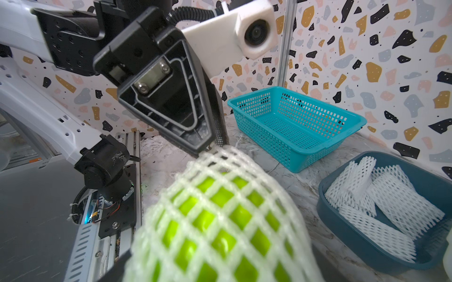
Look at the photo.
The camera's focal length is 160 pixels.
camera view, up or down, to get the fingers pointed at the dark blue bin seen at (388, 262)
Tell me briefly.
Down from the camera's view.
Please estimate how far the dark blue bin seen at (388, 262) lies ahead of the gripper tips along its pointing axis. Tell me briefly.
7.3 cm from the fingertips.
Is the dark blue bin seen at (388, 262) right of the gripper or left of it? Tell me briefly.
That's right.
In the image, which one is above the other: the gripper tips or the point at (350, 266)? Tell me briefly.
The gripper tips appear above the point at (350, 266) in the image.
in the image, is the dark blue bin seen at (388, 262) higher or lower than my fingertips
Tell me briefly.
The dark blue bin seen at (388, 262) is lower in the image.
